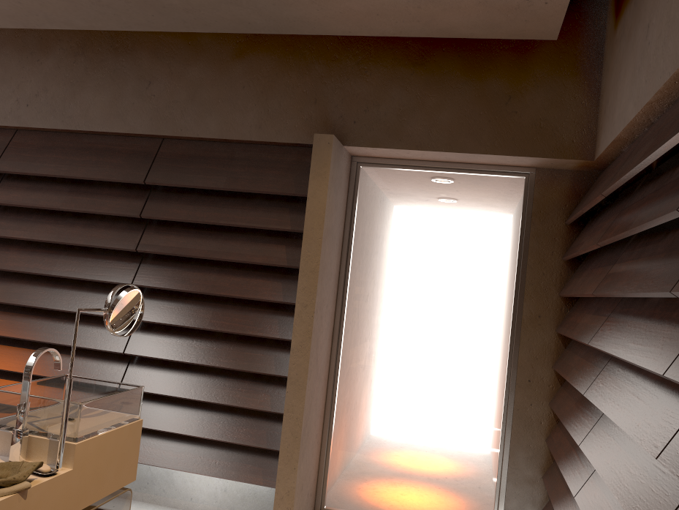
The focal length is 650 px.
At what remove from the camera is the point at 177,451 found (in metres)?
3.49

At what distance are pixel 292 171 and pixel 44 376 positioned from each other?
1.82m

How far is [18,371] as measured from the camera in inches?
144

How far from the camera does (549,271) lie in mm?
3435

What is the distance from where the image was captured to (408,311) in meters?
3.60

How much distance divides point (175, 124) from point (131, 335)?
1210 mm

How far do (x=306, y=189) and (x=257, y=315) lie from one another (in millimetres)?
722

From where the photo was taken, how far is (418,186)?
3.63 metres

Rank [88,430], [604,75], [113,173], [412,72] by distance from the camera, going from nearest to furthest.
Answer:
[88,430], [604,75], [412,72], [113,173]

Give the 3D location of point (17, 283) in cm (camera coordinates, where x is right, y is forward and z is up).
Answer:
(-189, 377, -17)

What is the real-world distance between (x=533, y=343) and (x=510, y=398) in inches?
12.4

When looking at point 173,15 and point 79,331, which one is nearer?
point 173,15

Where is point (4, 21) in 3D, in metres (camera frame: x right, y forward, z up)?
(-1.84, 3.52, 1.28)

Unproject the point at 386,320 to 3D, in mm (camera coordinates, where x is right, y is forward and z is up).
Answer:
(261, 3620, -367)

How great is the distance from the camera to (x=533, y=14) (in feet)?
9.09

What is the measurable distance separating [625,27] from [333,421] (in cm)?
243

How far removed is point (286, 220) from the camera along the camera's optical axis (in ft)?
11.2

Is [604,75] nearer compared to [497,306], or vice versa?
[604,75]

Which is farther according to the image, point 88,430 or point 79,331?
point 79,331

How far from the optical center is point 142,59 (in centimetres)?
371

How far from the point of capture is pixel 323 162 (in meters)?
3.20

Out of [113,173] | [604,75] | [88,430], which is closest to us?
[88,430]

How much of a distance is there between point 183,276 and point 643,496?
254 cm
